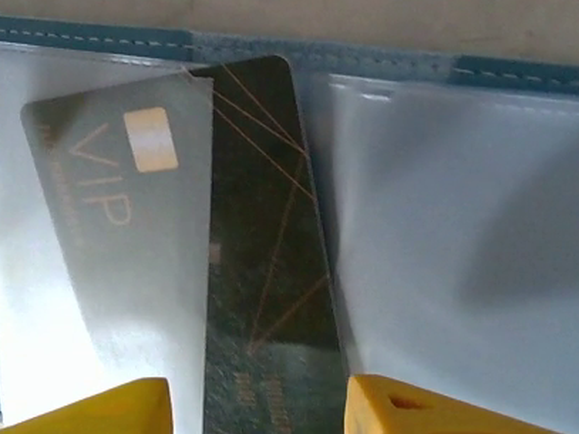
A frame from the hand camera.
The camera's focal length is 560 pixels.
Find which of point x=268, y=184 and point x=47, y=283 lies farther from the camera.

Point x=47, y=283.

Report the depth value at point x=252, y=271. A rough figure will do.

The depth is 103 millimeters.

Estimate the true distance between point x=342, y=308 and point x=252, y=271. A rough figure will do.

Straight line: 17 millimeters.

